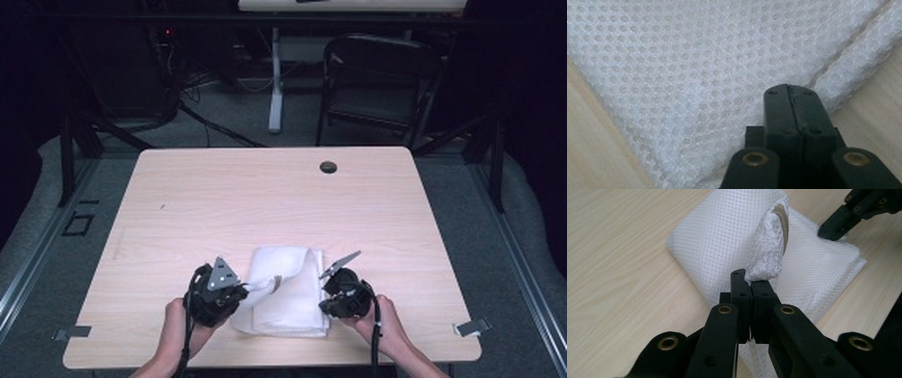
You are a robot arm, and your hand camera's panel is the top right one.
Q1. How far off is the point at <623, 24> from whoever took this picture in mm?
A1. Approx. 124 mm.

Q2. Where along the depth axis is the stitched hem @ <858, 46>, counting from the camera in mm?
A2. Approx. 94 mm.

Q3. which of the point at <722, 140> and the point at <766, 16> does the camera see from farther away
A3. The point at <766, 16>.

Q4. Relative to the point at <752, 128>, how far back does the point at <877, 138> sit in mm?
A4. Approx. 21 mm.

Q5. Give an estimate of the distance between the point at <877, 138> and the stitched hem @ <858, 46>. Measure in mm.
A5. Approx. 36 mm.

